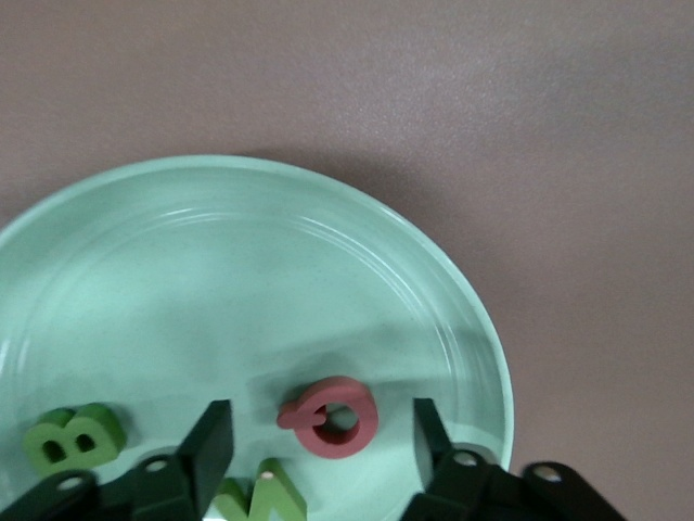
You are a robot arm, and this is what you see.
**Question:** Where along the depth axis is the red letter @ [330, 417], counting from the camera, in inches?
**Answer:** 7

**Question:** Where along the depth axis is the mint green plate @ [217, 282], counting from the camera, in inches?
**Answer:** 6

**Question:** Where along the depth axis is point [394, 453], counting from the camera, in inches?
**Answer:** 7

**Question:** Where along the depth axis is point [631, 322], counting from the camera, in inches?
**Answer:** 7

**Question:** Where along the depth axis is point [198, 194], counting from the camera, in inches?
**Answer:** 5

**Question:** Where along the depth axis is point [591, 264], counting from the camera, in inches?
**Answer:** 6

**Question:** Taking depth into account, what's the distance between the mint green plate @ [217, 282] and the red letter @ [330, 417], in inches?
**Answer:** 3

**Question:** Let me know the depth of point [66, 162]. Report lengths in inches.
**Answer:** 6

